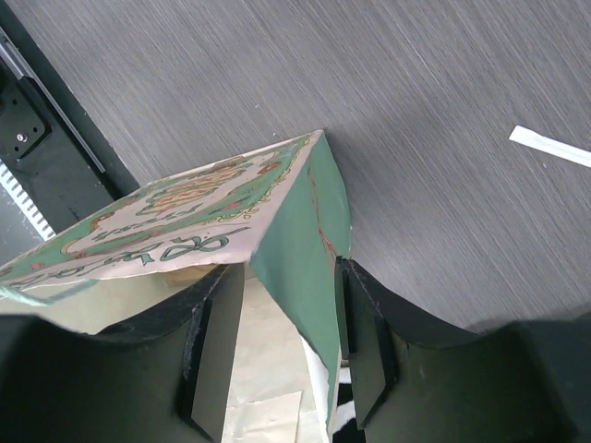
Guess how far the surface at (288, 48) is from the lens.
0.364 meters
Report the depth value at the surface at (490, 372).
0.042 meters
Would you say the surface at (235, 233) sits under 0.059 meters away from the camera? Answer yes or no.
No
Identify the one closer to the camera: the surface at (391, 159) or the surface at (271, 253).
The surface at (271, 253)
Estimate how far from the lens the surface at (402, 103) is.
0.354 meters
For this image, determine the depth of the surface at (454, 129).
0.350 meters
